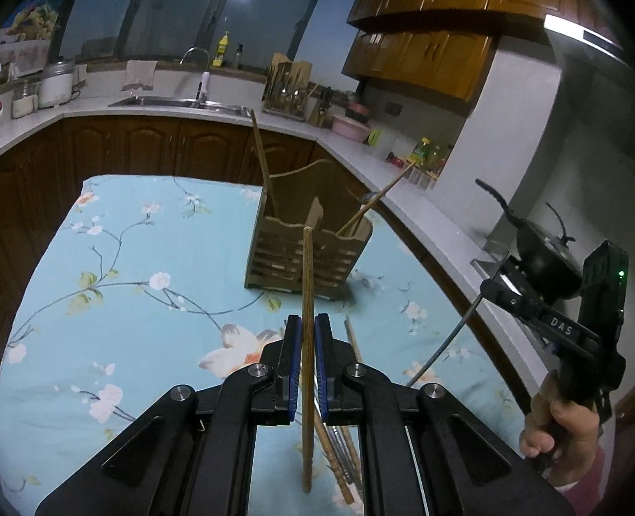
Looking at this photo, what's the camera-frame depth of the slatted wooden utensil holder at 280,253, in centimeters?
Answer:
Somewhere near 32 cm.
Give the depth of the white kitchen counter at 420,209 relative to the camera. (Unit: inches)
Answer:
It's roughly 32 in from the lens.
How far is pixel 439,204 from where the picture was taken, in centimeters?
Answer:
About 97 cm.
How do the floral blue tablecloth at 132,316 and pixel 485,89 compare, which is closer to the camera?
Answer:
It looks like the floral blue tablecloth at 132,316 is nearer.
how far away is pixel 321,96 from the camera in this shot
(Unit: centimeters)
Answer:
Its depth is about 150 cm.
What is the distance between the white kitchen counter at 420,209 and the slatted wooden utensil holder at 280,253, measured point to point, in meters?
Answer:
approx 0.67 m
